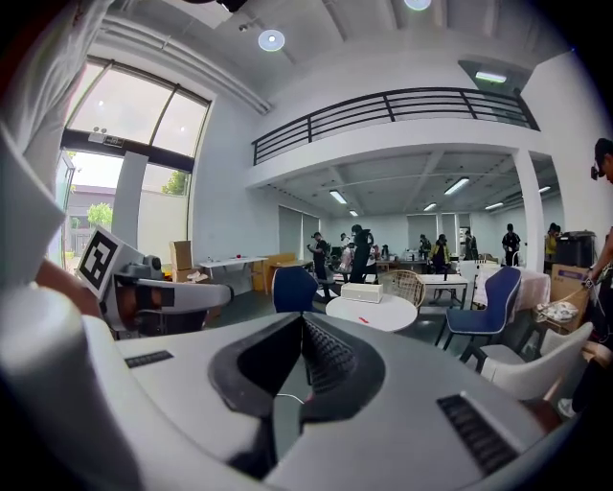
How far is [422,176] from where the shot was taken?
103.87 inches

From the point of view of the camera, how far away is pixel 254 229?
136.37 inches

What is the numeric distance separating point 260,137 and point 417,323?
15.843 feet

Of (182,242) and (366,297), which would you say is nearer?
(366,297)

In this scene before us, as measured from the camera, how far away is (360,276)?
140.8cm

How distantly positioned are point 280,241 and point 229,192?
82.79 inches

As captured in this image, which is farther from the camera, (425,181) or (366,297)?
(425,181)

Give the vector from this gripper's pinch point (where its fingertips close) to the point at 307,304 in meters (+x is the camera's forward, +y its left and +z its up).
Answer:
(1.172, -0.029, -0.515)

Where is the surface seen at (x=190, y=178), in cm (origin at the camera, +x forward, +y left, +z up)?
(225.6, 227.0, 126.7)

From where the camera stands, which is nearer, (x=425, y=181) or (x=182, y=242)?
(x=182, y=242)

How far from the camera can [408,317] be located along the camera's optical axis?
0.548 m

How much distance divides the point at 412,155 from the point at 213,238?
4.140m

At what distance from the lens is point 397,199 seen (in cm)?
461.6

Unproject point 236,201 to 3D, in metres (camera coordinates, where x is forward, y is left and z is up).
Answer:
(2.975, 1.548, 0.923)

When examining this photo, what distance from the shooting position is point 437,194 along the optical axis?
3641mm

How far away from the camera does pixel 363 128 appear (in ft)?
5.887

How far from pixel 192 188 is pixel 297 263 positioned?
324.8cm

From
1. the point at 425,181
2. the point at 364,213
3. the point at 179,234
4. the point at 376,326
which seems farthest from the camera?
the point at 364,213

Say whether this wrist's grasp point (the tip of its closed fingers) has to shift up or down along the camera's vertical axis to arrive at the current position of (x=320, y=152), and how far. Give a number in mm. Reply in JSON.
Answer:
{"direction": "up", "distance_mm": 1566}

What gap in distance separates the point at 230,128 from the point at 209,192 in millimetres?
1721

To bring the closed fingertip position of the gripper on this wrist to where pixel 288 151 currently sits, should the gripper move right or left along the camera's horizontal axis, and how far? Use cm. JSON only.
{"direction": "left", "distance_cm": 31.4}

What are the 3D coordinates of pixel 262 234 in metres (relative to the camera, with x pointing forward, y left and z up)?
(3.720, 1.126, 0.232)

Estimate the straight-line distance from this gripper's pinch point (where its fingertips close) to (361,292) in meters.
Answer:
0.832

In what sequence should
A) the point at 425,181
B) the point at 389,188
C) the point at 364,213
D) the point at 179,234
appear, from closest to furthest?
the point at 179,234, the point at 425,181, the point at 389,188, the point at 364,213

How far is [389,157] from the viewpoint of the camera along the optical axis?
90.95 inches

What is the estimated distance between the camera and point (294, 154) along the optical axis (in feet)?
7.965

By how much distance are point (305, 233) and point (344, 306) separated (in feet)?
16.516
